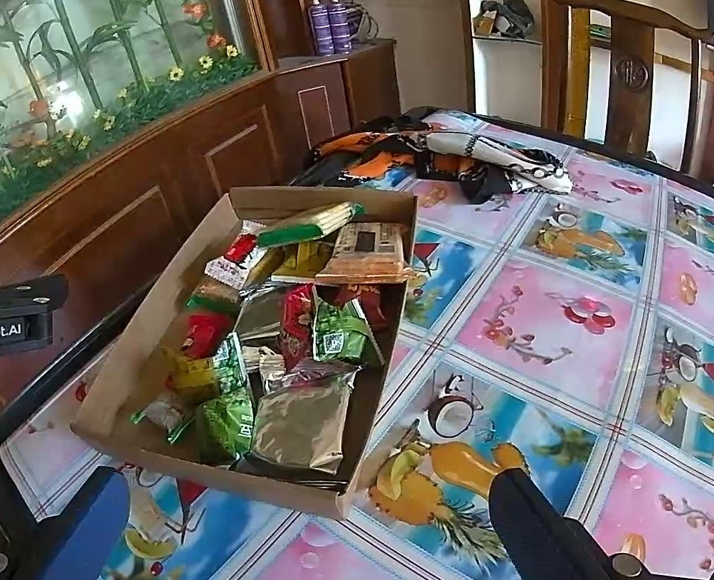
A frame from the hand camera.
**which one is more distant the point at (170, 541) or the point at (377, 270)
Use a full sentence.**
Looking at the point at (170, 541) and the point at (377, 270), the one further back is the point at (377, 270).

**which one is more distant the point at (678, 399) or the point at (227, 165)
Use a full sentence.**
Looking at the point at (678, 399) and the point at (227, 165), the one further back is the point at (227, 165).

**which one is more distant the point at (114, 70) or the point at (204, 131)
Use a full sentence.**
Looking at the point at (114, 70) and the point at (204, 131), the one further back is the point at (204, 131).

**Distance from camera to the point at (673, 267): does it exceed 8 inches? Reply YES or NO.**
YES

